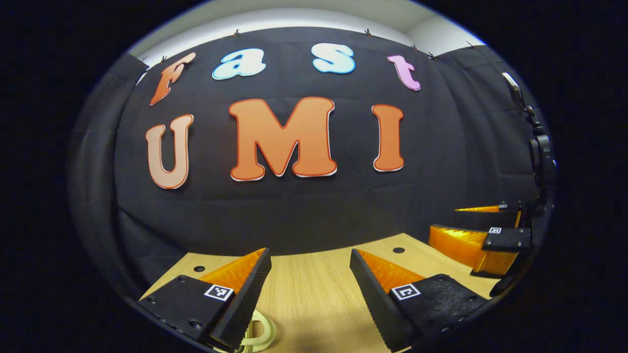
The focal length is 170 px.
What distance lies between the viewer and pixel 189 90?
0.45m

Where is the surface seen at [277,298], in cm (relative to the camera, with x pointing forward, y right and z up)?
(39.0, -12.0, -46.0)

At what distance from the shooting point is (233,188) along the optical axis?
21.90 inches

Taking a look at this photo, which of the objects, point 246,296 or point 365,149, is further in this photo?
point 365,149

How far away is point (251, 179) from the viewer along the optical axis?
0.56 metres

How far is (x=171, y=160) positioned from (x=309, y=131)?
588 mm

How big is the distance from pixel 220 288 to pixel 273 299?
0.51 m

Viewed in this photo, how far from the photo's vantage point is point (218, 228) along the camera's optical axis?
0.58m

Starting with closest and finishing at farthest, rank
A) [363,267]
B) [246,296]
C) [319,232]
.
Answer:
[246,296] < [363,267] < [319,232]

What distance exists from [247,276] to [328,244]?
0.65 meters

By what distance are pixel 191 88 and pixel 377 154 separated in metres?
0.86

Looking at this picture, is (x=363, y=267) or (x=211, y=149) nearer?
(x=363, y=267)

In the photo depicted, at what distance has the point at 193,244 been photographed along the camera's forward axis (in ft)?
1.87

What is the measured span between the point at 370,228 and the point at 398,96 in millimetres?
713

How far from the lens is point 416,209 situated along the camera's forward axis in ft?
2.37

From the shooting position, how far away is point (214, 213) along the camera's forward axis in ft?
1.84

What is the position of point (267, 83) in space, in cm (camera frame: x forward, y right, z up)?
(50.4, -17.0, 39.6)

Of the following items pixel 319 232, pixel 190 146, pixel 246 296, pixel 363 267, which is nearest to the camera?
pixel 246 296

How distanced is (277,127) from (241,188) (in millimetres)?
286

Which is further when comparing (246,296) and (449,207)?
(449,207)

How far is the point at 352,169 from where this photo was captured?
2.044 ft

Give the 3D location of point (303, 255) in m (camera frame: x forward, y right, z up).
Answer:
(0.667, -0.045, -0.405)

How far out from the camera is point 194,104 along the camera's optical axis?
46.9 cm
